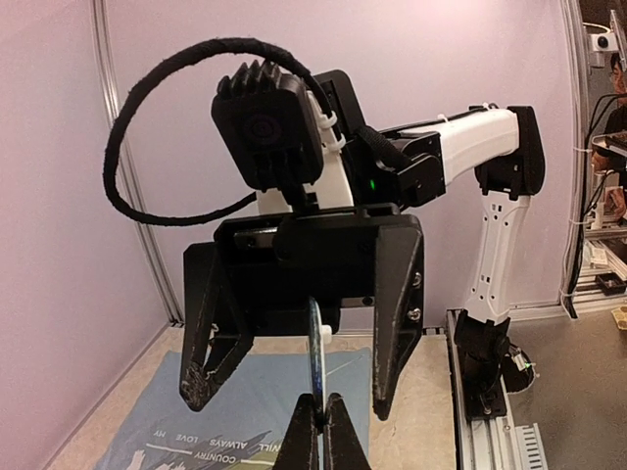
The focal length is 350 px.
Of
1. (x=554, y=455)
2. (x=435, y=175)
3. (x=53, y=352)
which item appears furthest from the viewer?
(x=53, y=352)

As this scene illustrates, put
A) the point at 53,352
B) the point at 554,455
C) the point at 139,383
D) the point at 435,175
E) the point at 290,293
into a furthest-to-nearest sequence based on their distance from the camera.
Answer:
the point at 139,383
the point at 53,352
the point at 554,455
the point at 435,175
the point at 290,293

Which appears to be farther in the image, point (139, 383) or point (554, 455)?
point (139, 383)

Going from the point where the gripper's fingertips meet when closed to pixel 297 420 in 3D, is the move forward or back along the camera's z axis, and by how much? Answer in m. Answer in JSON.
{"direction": "back", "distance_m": 0.017}

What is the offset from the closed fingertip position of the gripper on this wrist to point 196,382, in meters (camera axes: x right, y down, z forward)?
(-0.051, 0.011, 0.036)

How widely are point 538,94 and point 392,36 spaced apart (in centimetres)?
30.1

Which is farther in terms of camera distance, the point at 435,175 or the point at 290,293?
the point at 435,175

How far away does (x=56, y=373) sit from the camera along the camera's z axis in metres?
0.530

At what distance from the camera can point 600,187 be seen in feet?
1.735

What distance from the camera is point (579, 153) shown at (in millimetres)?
528

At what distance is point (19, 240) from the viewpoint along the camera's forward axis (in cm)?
48.9

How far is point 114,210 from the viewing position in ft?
2.469

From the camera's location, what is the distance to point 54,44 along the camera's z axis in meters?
0.529

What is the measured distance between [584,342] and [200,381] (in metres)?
0.732

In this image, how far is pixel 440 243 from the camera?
69.3cm

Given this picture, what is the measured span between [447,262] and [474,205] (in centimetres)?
14.0

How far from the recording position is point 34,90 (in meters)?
0.504

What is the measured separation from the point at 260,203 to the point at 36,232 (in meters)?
0.624

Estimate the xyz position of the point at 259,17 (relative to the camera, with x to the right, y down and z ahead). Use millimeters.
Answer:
(-110, -434, 589)

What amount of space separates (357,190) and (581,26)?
0.621 meters

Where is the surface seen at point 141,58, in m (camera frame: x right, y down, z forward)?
(-0.406, -0.417, 0.671)

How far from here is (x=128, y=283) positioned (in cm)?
78.4

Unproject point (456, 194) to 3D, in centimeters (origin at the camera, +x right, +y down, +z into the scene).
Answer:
(28.1, -8.2, 64.5)

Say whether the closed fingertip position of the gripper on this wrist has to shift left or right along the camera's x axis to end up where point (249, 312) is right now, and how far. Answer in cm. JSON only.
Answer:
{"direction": "left", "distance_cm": 3.6}

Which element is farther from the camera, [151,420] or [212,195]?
[212,195]

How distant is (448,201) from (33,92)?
88.4cm

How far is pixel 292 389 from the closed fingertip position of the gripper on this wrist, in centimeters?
56.6
